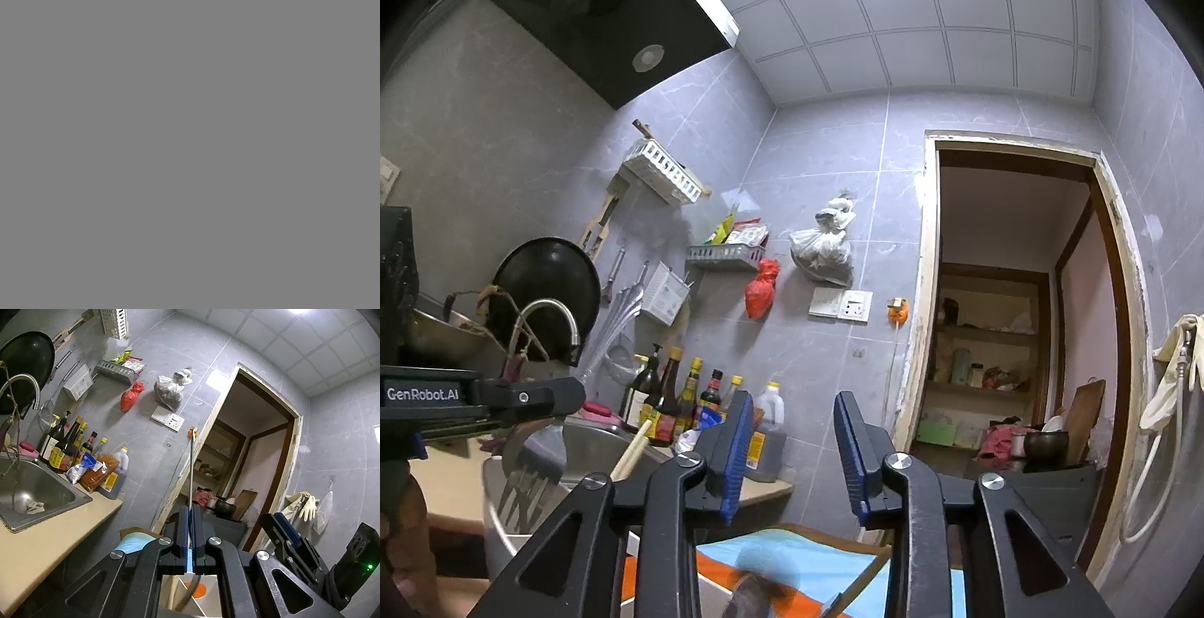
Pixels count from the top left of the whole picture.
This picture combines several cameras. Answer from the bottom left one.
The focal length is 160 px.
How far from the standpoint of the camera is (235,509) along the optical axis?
1.551 m

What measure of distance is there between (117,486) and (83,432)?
381mm

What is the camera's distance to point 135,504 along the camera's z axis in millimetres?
755

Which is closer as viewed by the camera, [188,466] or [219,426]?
[188,466]

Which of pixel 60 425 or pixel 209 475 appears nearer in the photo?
pixel 60 425

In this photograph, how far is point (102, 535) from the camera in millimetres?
686

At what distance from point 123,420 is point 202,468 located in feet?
5.272

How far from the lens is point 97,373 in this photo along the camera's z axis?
2.296 feet

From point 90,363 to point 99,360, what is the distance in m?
0.080

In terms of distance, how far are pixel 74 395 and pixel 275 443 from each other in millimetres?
1872

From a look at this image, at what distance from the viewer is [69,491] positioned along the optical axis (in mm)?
433

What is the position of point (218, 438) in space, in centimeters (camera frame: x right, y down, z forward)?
(44.1, -38.9, 236.7)

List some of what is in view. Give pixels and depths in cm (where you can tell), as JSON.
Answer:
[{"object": "thin metal utensil", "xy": [191, 472]}, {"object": "white divided holder", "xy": [206, 593], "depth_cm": 14.0}, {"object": "sink", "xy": [34, 486]}]

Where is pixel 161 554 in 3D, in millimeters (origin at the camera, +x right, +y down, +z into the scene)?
(-15, 48, 71)

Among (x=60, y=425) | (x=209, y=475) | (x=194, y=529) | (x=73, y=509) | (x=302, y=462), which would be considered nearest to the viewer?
(x=194, y=529)

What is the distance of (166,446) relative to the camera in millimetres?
819

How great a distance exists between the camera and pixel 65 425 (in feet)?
1.772

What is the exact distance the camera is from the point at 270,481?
1.387 m
